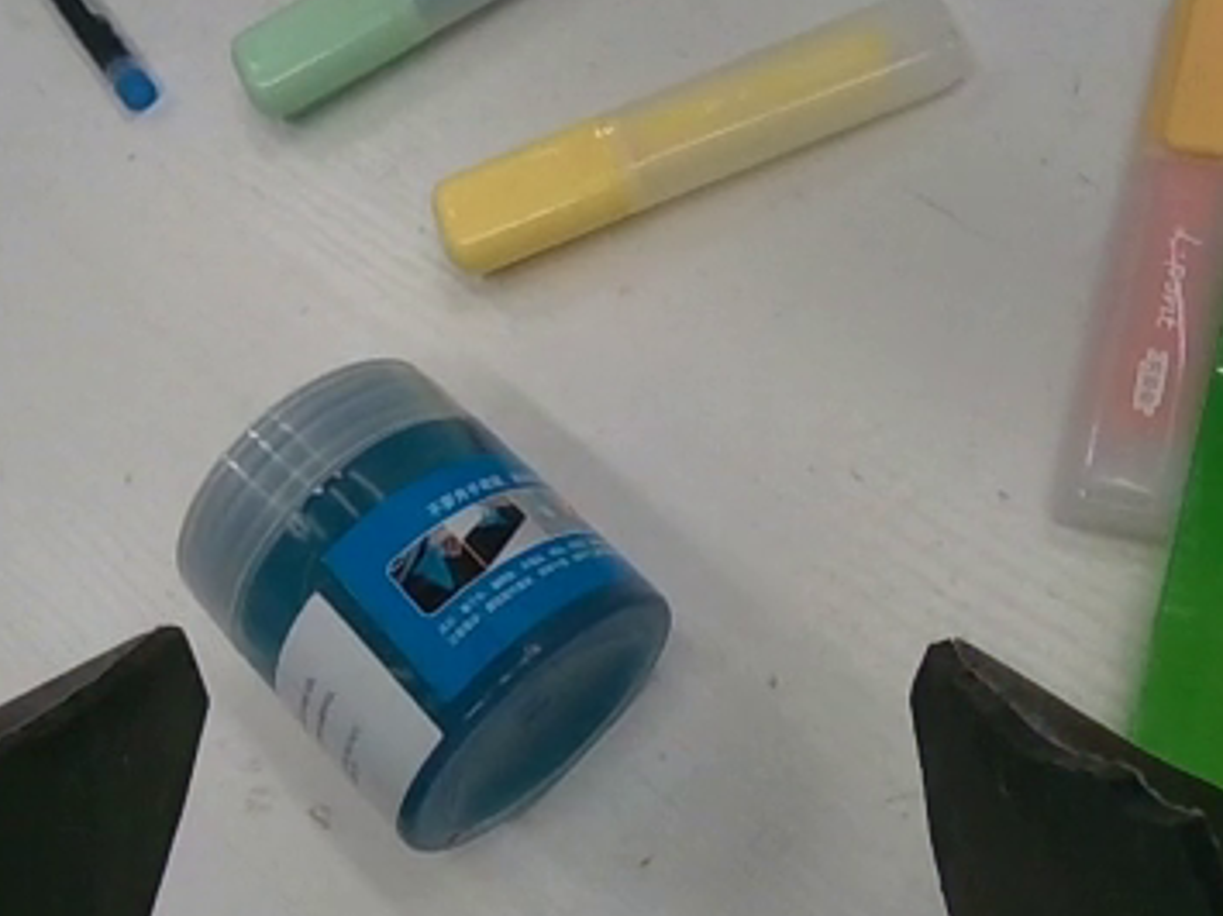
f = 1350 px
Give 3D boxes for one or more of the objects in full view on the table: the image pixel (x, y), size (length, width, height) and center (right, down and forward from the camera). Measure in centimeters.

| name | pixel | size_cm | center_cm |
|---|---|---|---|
| blue plastic jar | [411, 590] | [7.3, 5.9, 6.4] | [-3.2, 2.7, 25.7] |

